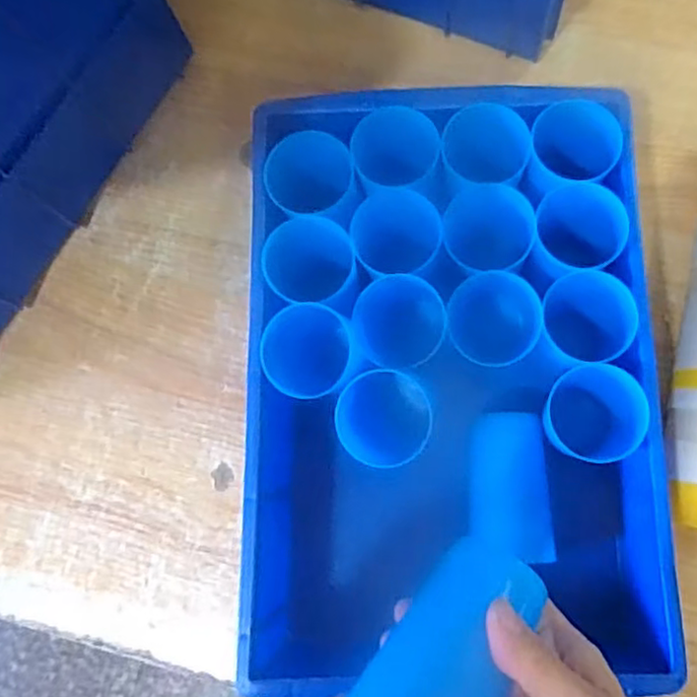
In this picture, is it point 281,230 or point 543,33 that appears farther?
point 543,33

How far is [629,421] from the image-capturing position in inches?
16.11

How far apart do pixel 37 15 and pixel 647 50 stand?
498 mm

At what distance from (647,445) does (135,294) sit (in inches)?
16.76

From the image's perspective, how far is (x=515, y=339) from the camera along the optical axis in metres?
0.432

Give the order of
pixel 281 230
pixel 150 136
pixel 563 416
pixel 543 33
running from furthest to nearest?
pixel 150 136 → pixel 543 33 → pixel 281 230 → pixel 563 416

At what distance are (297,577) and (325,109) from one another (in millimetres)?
352

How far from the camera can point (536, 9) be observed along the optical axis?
51.2cm

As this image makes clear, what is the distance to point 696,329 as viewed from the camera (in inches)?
19.04

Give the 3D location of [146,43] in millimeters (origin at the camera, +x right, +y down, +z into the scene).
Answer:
(-163, -250, 551)

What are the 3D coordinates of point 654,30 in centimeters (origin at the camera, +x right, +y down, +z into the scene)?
(28.5, -29.7, 57.9)

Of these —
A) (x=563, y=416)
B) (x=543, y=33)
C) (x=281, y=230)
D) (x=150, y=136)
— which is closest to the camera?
(x=563, y=416)

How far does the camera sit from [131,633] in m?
0.522

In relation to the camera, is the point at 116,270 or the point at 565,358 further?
the point at 116,270

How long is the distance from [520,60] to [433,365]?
324mm

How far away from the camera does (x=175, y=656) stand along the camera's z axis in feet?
1.692

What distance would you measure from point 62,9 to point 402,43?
0.929 ft

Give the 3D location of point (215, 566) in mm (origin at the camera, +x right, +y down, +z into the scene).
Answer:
(-101, 168, 527)

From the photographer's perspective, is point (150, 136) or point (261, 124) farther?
point (150, 136)

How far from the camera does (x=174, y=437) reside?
0.548m

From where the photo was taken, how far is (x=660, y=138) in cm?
55.6

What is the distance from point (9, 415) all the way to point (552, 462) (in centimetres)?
43.6

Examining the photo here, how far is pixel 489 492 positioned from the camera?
439 mm
